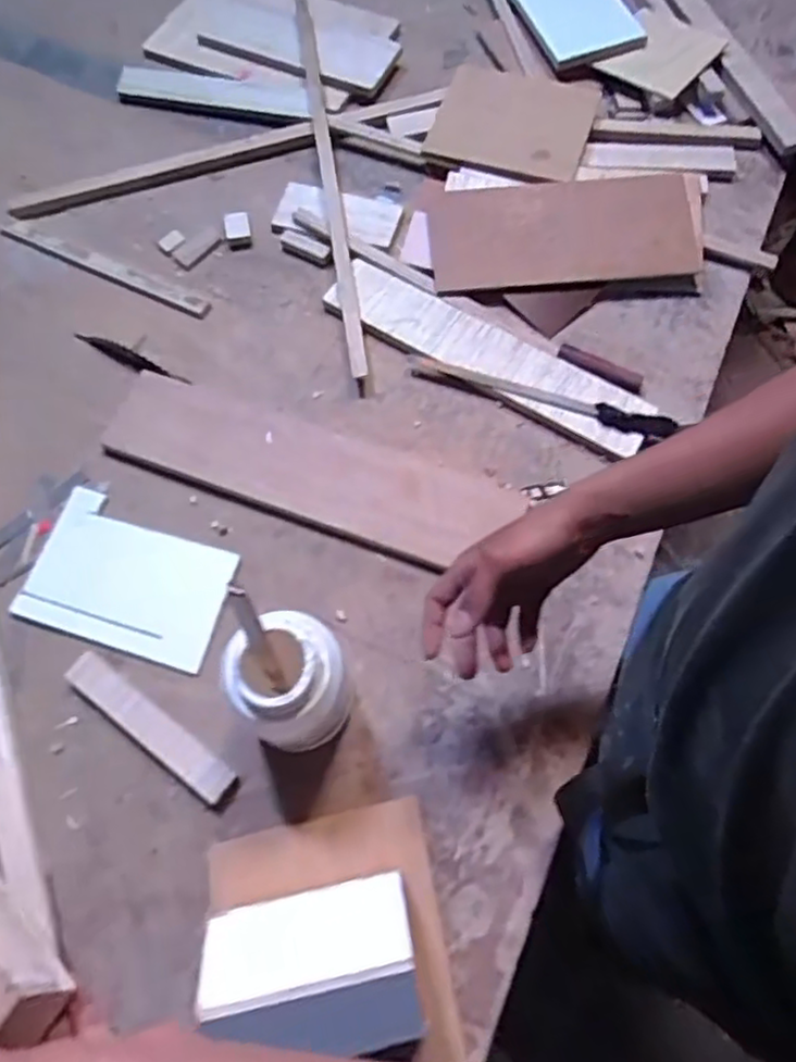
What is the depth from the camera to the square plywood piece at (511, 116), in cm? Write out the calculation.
Edges: (437, 113), (588, 138)
Real span across the line of sight ≈ 20.3 cm
Span in the image = √((588 − 437)² + (138 − 113)²) = 153 px
Focal length ≈ 730 px
Depth = focal length × real span ÷ span in the image = 730 × 20.3 ÷ 153 = 96.9 cm
